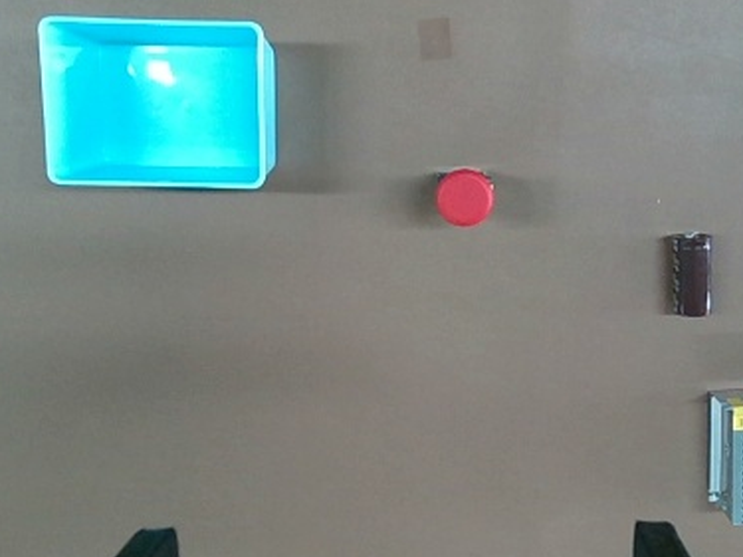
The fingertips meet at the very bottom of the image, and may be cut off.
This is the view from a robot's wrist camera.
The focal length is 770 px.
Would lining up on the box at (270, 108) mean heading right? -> nope
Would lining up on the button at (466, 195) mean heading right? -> yep
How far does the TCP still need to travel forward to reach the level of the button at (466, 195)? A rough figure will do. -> 0.37 m
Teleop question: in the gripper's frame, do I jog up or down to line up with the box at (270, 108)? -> up
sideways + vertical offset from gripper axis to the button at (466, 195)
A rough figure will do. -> 0.01 m to the right and 0.07 m up
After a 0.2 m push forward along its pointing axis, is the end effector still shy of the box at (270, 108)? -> yep
